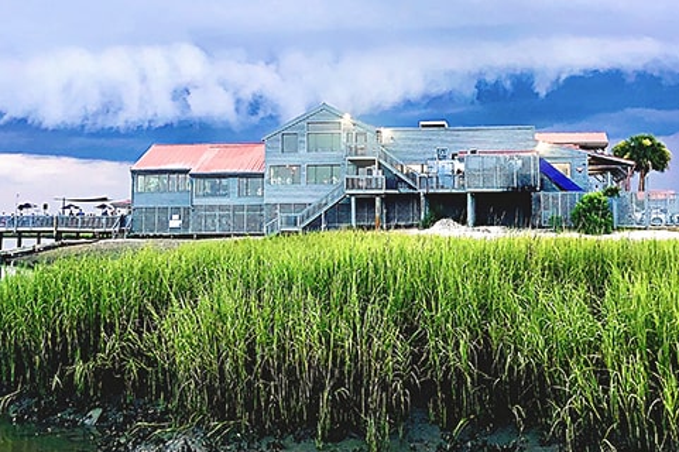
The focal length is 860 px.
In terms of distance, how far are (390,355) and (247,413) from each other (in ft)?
5.60

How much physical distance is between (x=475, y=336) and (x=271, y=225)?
39.6 m

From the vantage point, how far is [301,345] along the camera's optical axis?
29.9 ft

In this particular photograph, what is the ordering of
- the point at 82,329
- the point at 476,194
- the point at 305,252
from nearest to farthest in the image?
1. the point at 82,329
2. the point at 305,252
3. the point at 476,194

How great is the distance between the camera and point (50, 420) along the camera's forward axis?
11.1 m

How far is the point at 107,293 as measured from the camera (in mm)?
12159

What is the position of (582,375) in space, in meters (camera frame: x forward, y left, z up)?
(7.88, -2.20, -1.35)

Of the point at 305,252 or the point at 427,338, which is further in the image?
the point at 305,252

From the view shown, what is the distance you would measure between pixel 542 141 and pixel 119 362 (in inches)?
1605

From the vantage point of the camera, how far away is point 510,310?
9.42 metres

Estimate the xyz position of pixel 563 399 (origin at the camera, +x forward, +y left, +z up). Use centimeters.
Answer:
(827, -214, -165)

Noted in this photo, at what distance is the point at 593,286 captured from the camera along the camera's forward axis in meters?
11.1

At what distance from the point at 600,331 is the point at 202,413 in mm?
4378

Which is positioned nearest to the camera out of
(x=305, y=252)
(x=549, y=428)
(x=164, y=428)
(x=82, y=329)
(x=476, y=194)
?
(x=549, y=428)

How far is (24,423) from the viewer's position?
1118 cm

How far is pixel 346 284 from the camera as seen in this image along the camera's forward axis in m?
11.2

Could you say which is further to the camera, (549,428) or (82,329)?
(82,329)

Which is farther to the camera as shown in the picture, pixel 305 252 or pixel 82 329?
pixel 305 252

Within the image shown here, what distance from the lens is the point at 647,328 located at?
26.3 ft

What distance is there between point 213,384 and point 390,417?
2.02m

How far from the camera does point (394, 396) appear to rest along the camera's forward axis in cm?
892

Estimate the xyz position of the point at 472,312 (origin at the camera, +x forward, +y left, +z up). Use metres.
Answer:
(9.40, -1.44, -0.94)

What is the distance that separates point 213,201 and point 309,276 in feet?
133
